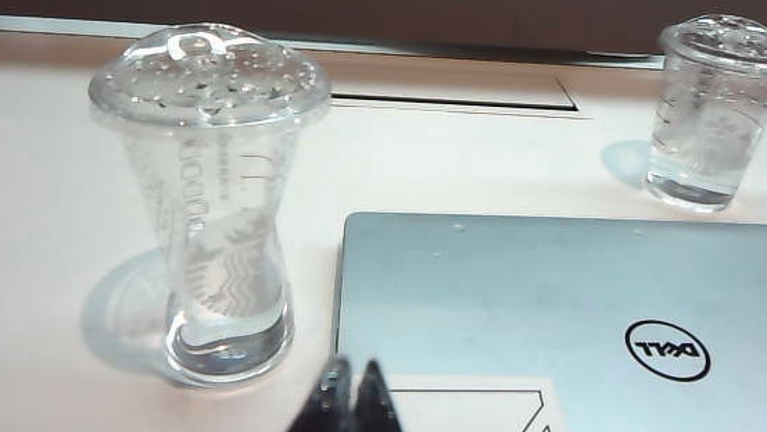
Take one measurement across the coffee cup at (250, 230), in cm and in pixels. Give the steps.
Real size ≈ 16.5 cm
Edges: (188, 26), (285, 346)
Size in the image = √((285 - 188)² + (346 - 26)²) = 334 px
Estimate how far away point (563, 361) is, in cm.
30.3
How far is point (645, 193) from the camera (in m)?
0.496
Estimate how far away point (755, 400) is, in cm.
29.1
